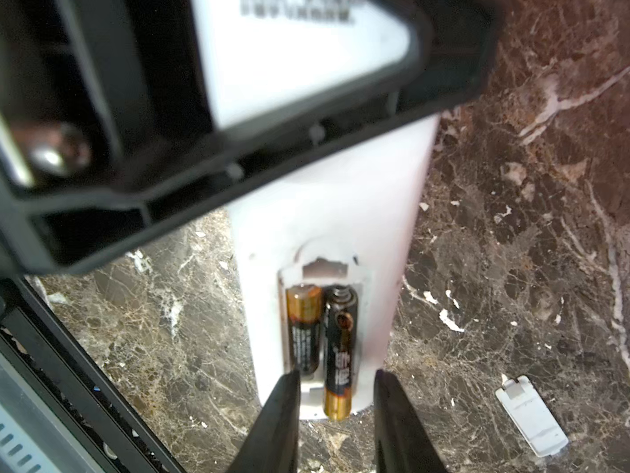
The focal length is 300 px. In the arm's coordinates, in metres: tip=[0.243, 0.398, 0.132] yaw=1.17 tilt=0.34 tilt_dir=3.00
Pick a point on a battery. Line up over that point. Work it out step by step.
Battery: pixel (339, 349)
Going straight down, the gripper lands at: (332, 384)
Error right in the picture ≈ 0.002 m
Error up in the picture ≈ 0.013 m
Picture right, in the arm's axes = (cos(yaw), sin(yaw)) = (cos(1.17), sin(1.17)) = (0.390, 0.921)
Picture up, in the arm's axes = (-sin(yaw), cos(yaw)) = (-0.921, 0.390)
Move = error right × picture right + error up × picture up = 0.002 × (0.390, 0.921) + 0.013 × (-0.921, 0.390) = (-0.011, 0.007) m
Goal = tip + move = (0.243, 0.398) + (-0.011, 0.007) = (0.232, 0.405) m
Length of the move = √((-0.011)² + 0.007²) = 0.013 m
Lined up before moving (within 0.02 m)? 0.013 < 0.02, so yes
